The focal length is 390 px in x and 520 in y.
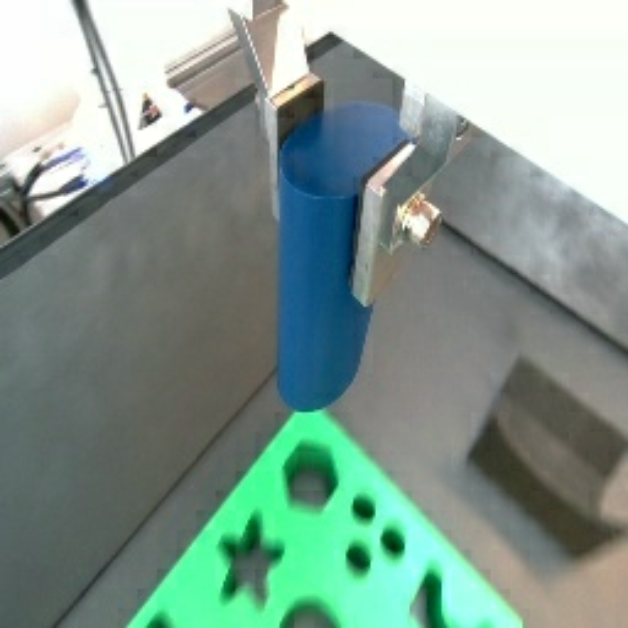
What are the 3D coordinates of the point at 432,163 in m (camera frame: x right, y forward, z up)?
(0.035, 0.105, 0.032)

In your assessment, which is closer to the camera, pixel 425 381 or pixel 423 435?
pixel 423 435

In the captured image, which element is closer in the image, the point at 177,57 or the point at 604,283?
the point at 604,283

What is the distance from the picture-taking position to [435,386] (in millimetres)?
453

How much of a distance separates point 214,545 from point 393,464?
0.631 feet

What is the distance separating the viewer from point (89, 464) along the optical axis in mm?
349

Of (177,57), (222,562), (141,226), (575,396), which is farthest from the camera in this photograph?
(177,57)

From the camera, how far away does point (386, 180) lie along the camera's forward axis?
107mm

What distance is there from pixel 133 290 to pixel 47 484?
146 mm

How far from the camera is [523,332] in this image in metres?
0.489

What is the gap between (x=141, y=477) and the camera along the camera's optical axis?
14.75 inches

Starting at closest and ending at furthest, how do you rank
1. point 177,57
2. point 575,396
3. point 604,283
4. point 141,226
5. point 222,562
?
1. point 222,562
2. point 141,226
3. point 575,396
4. point 604,283
5. point 177,57

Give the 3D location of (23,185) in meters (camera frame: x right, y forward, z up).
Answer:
(-0.425, 0.571, 0.148)

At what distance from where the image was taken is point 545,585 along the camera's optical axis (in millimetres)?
354

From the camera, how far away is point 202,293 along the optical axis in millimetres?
406

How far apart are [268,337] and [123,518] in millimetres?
202

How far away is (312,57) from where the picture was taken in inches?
18.93

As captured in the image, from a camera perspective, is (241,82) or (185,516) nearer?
(185,516)

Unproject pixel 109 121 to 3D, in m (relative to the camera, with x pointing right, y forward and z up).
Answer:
(-0.262, 0.506, 0.195)

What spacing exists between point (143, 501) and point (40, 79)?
24.51 inches

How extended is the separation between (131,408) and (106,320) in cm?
6.7

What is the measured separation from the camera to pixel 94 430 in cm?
35.1

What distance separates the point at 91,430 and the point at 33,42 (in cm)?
58.3
